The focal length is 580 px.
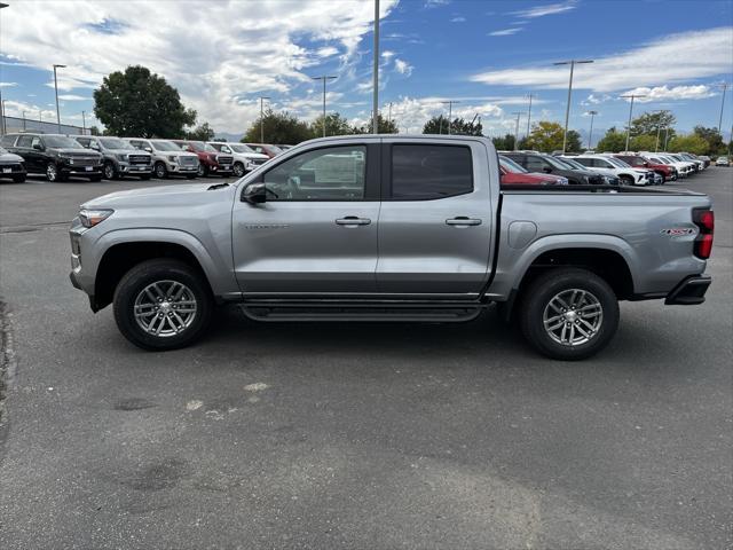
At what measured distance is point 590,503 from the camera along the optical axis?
2.97 meters

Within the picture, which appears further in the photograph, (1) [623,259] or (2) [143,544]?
(1) [623,259]

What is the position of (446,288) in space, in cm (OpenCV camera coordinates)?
(67, 11, 488)

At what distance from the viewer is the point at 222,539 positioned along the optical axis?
2.67 m

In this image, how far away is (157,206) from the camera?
4887 millimetres

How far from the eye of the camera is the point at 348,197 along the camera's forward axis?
4863 millimetres

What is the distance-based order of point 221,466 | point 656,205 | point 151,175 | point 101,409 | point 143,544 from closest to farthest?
point 143,544
point 221,466
point 101,409
point 656,205
point 151,175

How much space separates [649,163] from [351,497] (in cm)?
3903

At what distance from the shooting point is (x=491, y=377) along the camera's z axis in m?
4.62

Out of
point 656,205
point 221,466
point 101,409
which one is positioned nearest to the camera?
point 221,466

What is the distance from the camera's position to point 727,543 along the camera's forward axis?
267 centimetres

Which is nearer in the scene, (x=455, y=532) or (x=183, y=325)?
(x=455, y=532)

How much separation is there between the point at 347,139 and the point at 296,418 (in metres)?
2.41

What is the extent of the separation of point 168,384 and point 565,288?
10.8 feet

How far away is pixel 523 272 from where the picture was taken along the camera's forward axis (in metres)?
4.81

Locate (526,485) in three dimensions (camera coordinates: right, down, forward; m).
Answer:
(0.86, 1.14, 3.13)

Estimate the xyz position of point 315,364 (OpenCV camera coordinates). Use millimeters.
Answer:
(-426, 751, 4840)

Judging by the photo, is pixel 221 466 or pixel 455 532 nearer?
pixel 455 532

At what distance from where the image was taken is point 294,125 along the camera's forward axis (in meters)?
73.4

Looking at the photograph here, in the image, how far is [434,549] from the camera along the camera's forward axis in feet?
8.56

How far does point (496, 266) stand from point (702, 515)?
2.40m

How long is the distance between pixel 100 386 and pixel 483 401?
2.86 meters

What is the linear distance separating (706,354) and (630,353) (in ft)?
2.21
